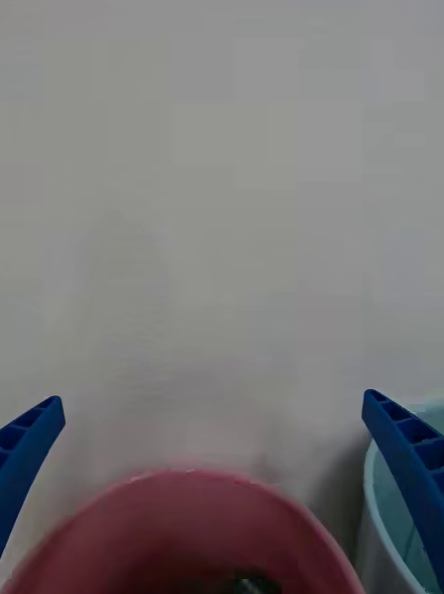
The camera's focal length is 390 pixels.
Prompt: How far into the scene is the surface at column 304, row 14, counting from the camera? Use centimeters. Answer in JSON.
Response: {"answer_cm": 17.3}

Prompt: Answer this for the image: the surface at column 385, row 485 closer to the camera than the surface at column 211, row 258? Answer in JSON.
Response: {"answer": false}

Prompt: what depth is the surface at column 222, row 493 at
Use centimeters. Answer in JSON.
Response: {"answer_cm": 22.6}

Prompt: Find the distance between the surface at column 366, row 66 and the camera. Use centimeters. Answer in JSON.
Response: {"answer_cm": 18.3}

Prompt: i need the depth for the surface at column 293, row 236
Use centimeters. Answer in JSON.
Response: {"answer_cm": 19.8}

